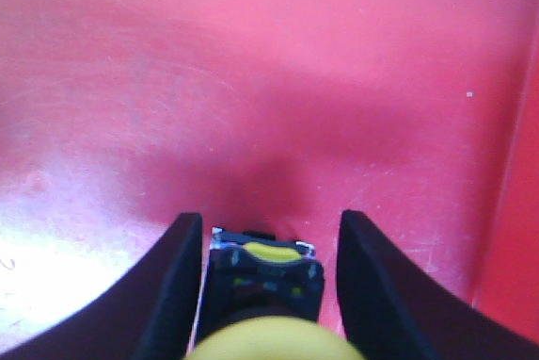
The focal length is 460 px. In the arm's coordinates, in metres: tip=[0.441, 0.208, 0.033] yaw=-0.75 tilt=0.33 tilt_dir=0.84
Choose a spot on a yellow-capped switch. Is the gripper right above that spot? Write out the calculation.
Yellow-capped switch: at (264, 296)
Going straight down, the gripper lands at: (270, 248)
Gap right in the picture: about -0.002 m
Gap up in the picture: about -0.006 m
Picture right, in the arm's axes = (cos(yaw), sin(yaw)) = (cos(-0.75), sin(-0.75)) = (0.732, -0.682)
Picture up, in the arm's axes = (-sin(yaw), cos(yaw)) = (0.682, 0.732)
Move = gap right * picture right + gap up * picture up = -0.002 * (0.732, -0.682) + (-0.006) * (0.682, 0.732) = (-0.006, -0.003) m
New position = tip + move = (0.441, 0.208) + (-0.006, -0.003) = (0.435, 0.205) m
Length of the move = sqrt((-0.006)^2 + (-0.003)^2) = 0.007 m
Lined up (within 0.02 m)? 0.007 < 0.02, so yes
